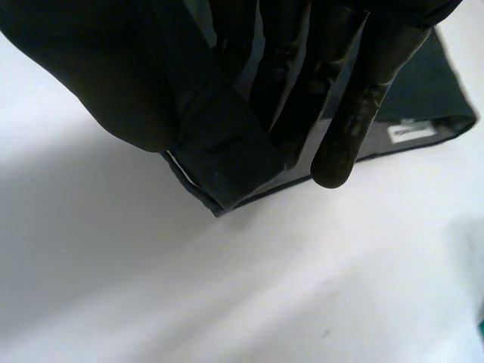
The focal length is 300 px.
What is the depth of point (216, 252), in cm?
18.5
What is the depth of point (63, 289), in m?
0.15
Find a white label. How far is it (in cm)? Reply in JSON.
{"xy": [410, 132], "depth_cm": 28.9}
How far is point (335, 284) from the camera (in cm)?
21.7
